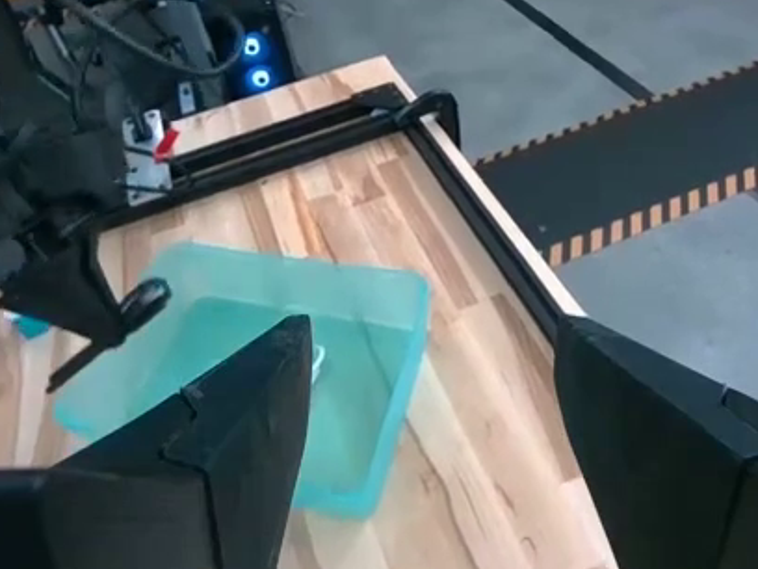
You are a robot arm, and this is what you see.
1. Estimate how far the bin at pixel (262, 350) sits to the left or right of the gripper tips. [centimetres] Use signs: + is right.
-2.9
